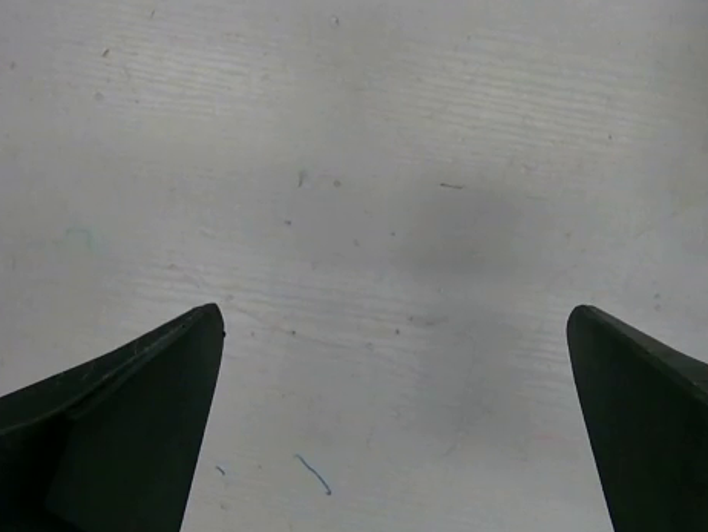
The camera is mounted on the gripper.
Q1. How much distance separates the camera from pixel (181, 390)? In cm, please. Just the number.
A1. 12.6

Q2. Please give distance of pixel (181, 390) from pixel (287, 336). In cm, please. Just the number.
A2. 14.3

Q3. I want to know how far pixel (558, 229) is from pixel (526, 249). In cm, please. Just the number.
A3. 1.5

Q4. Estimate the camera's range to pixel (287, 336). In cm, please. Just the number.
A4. 26.9

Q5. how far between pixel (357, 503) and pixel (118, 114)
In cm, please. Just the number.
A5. 20.3

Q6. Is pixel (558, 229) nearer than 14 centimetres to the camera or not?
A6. no

